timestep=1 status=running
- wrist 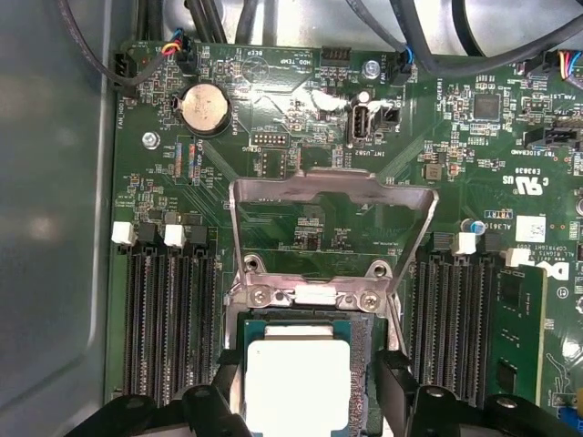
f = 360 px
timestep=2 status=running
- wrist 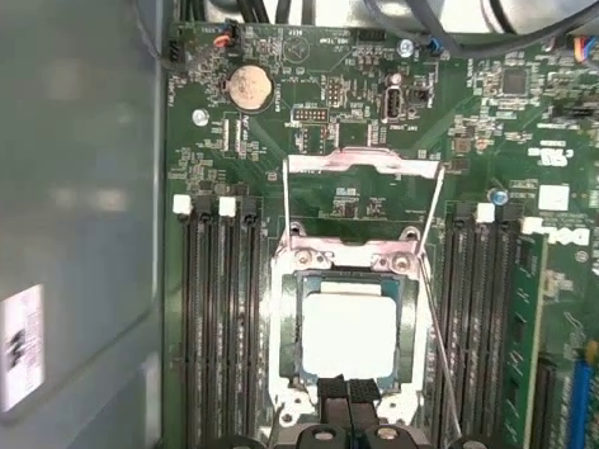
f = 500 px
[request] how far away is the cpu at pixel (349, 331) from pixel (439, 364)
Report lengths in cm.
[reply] 4.9 centimeters.
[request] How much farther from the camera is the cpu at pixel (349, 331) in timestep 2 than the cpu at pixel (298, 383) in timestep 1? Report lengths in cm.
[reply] 9.8 centimeters.
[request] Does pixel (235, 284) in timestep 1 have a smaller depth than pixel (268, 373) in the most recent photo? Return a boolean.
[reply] True
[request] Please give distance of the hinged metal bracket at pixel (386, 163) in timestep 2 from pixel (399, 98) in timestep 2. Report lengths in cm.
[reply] 3.1 centimeters.
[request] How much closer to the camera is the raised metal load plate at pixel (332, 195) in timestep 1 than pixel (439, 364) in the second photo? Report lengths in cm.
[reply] 8.6 centimeters.
